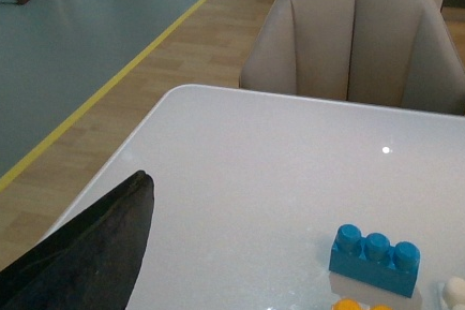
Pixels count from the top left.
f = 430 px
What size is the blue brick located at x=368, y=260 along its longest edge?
0.091 meters
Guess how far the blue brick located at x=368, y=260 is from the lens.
0.452 meters
